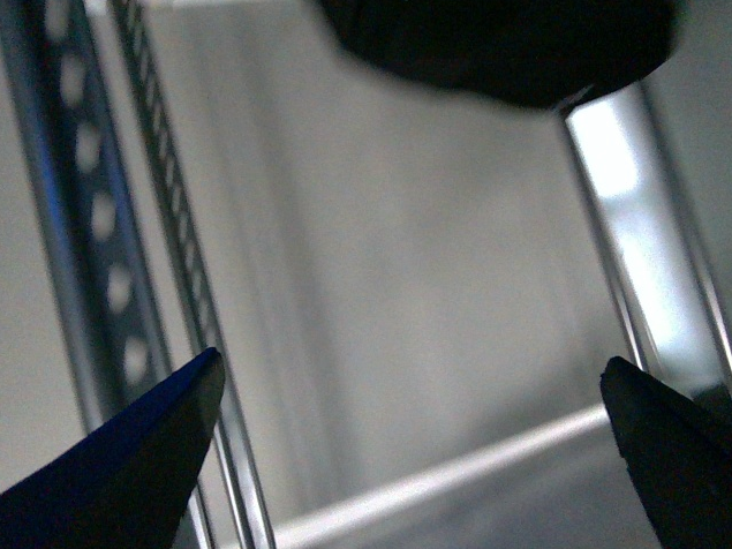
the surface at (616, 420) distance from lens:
0.093 m.
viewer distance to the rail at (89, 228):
0.301 m.
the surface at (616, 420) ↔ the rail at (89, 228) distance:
0.318 m.
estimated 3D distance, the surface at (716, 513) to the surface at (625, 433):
0.021 m.
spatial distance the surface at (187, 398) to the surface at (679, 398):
0.088 m.
